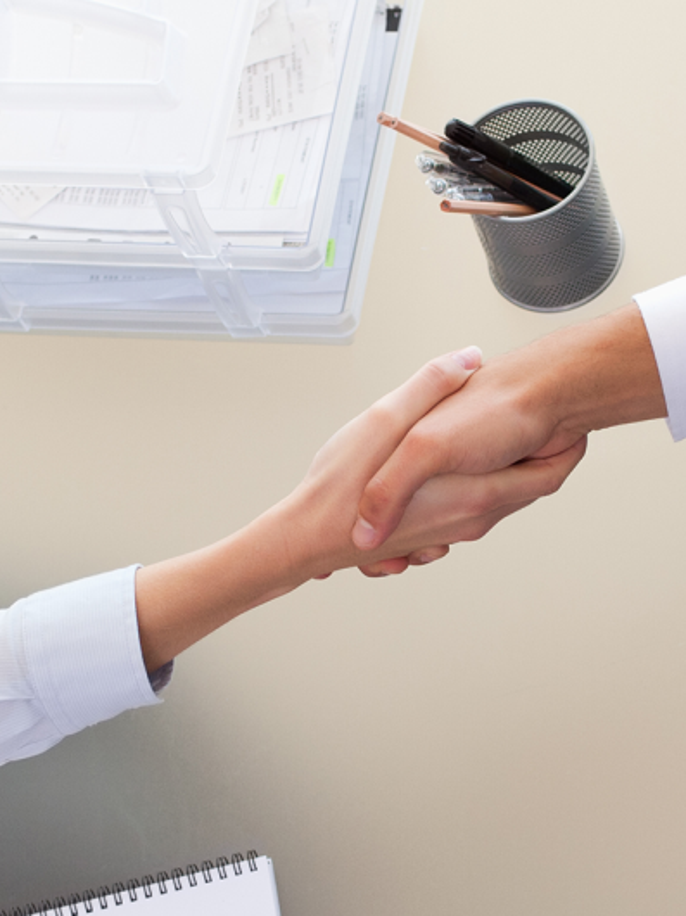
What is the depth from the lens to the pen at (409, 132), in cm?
81.2
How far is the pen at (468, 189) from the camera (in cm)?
81.2
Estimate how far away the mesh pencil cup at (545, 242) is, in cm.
85.6
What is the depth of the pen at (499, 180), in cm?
80.3
